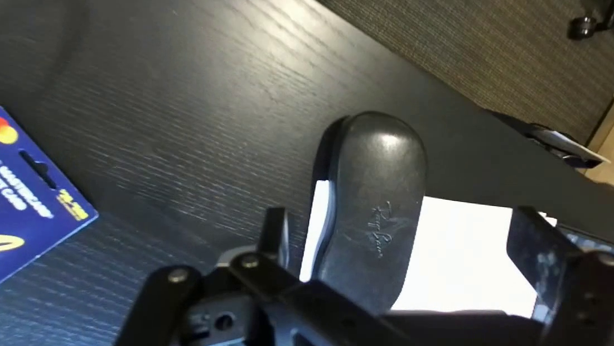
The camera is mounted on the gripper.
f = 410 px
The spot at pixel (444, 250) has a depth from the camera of 15.0 in.
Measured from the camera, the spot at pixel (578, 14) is 46.7 in away.
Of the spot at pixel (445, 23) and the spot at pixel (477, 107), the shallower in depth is the spot at pixel (477, 107).
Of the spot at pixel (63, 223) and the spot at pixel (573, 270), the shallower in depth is the spot at pixel (573, 270).
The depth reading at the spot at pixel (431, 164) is 14.2 in.
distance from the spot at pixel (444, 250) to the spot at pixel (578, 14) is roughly 46.4 in
